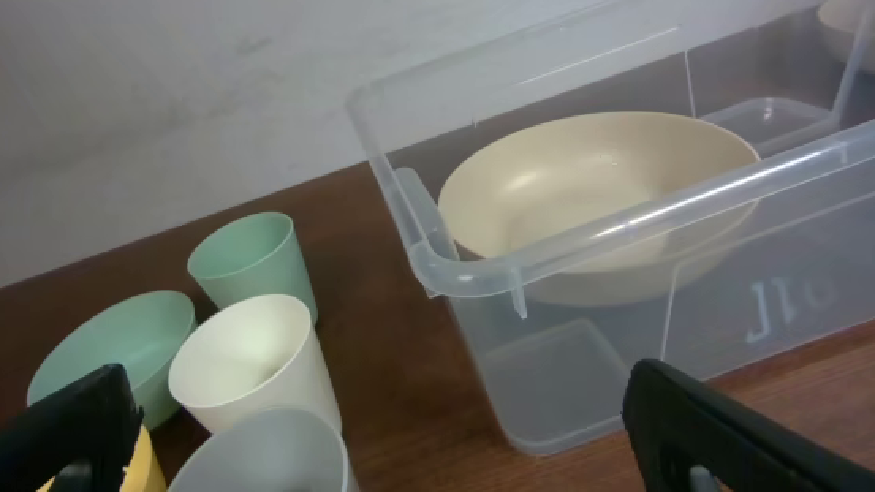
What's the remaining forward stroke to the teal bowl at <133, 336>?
25.5 centimeters
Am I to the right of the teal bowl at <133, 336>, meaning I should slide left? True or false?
True
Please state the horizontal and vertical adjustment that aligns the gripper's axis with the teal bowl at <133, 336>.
20.5 centimeters to the left; 20.3 centimeters down
